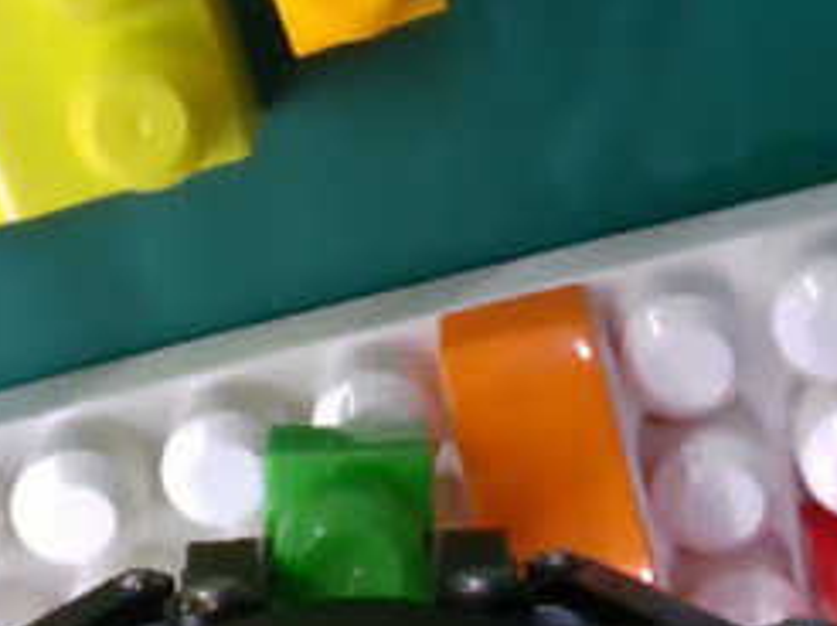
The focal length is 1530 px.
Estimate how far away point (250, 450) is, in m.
0.315
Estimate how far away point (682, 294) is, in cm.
31.4
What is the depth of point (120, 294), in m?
0.347
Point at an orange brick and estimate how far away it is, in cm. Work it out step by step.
Position in the image: (552, 495)
Edges: (469, 465), (617, 428)
Size in pixels = sqrt((617 - 469)^2 + (465 - 428)^2) = 153 px
Actual size ≈ 3.1 cm
Distance from the camera = focal length * actual size / size in pixels = 1530 * 3.1 / 153 = 31.0 cm
